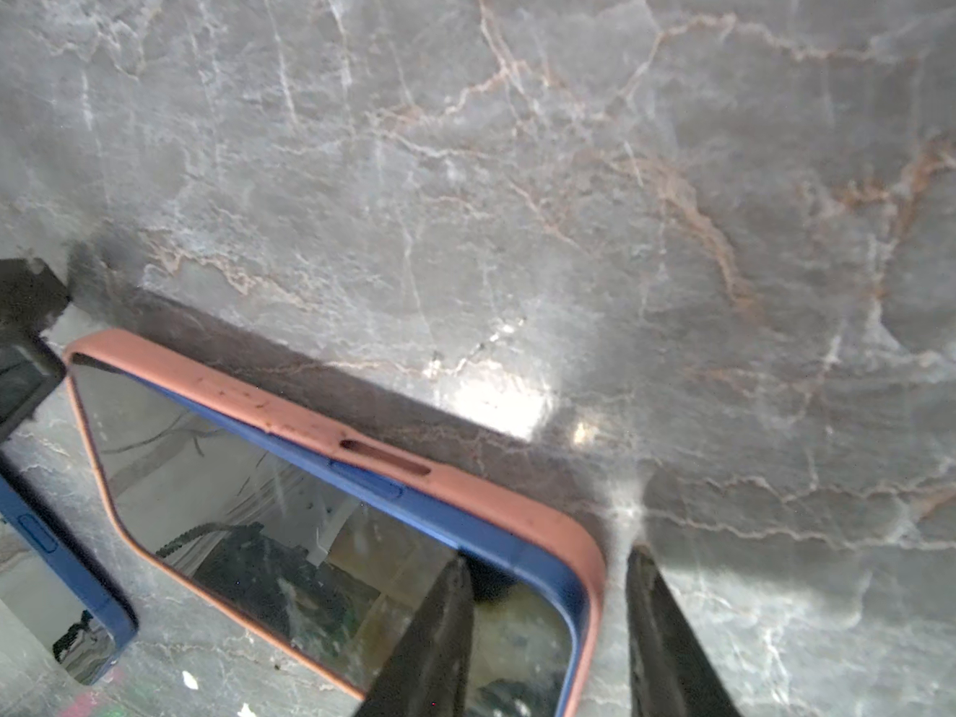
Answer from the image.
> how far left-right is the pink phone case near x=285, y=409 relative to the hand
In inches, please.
Left: 2.4 in.
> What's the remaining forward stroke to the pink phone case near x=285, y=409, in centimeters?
3.2 cm.
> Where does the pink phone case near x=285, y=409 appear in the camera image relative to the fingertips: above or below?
Above.
